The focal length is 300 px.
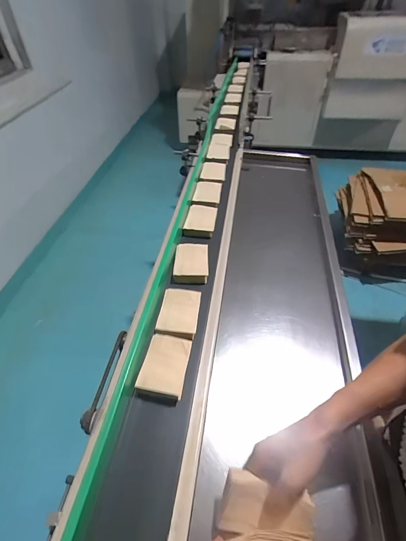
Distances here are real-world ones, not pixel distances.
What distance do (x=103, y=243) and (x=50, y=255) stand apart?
1.212 ft

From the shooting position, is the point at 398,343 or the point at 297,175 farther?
the point at 297,175

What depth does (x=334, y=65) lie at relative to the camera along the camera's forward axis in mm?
2295

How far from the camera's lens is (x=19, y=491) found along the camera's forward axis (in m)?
1.386

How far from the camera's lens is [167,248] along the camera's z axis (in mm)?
710

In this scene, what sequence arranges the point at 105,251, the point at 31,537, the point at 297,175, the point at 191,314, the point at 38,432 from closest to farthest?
1. the point at 191,314
2. the point at 297,175
3. the point at 31,537
4. the point at 38,432
5. the point at 105,251

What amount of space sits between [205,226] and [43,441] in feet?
5.076

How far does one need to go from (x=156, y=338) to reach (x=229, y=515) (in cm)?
27.4

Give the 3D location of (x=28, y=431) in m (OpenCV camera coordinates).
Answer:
(-0.940, 0.863, 1.534)

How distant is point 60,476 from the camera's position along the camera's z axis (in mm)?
1490

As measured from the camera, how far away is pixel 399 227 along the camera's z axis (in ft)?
5.384

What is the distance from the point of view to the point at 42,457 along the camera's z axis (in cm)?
151.4

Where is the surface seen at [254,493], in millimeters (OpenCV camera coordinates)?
(61, 268, 349)

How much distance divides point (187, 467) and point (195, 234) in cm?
52.9

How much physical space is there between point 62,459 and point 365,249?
6.623ft

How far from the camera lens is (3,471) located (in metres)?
1.369

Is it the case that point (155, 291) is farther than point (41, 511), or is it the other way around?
point (41, 511)

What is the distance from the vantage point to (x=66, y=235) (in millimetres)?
2174

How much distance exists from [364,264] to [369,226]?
8.61 inches

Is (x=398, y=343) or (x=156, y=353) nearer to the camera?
(x=398, y=343)

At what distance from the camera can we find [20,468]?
1439mm

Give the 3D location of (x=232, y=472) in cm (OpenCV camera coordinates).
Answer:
(3.5, 25.0, 36.0)

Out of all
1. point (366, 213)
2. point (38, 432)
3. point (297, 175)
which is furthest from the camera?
point (366, 213)
